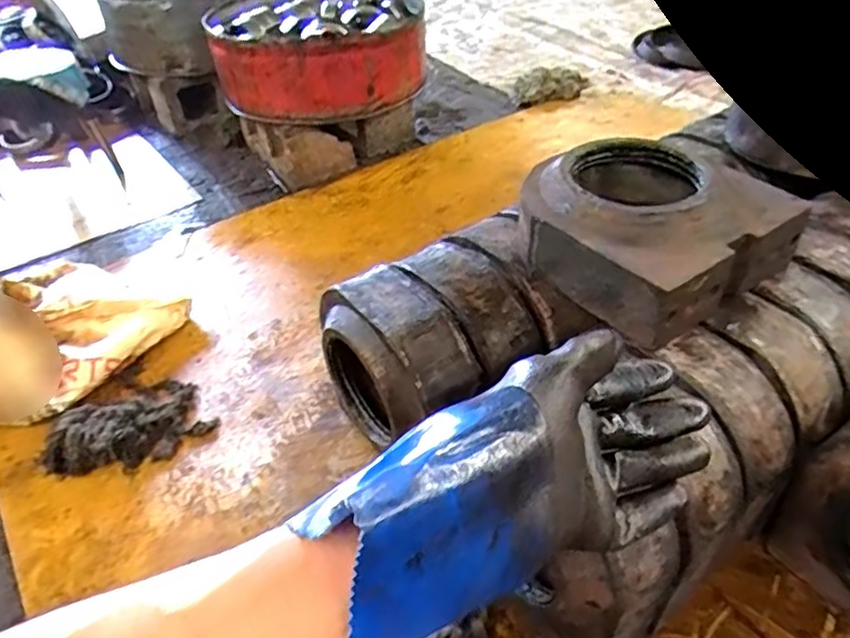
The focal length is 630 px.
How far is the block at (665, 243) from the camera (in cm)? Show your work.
Endpoints: (520, 222), (807, 222)
Real span ≈ 39.4 cm
Apparent span = 807 - 520 = 287 px
Distance = focal length · real span / apparent span = 630 · 39.4 / 287 = 86.5 cm
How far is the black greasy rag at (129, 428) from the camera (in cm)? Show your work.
Endpoints: (43, 467), (218, 418)
Real span ≈ 31.4 cm
Apparent span = √((218 - 43)² + (467 - 418)²) = 182 px
Distance = focal length · real span / apparent span = 630 · 31.4 / 182 = 108.7 cm
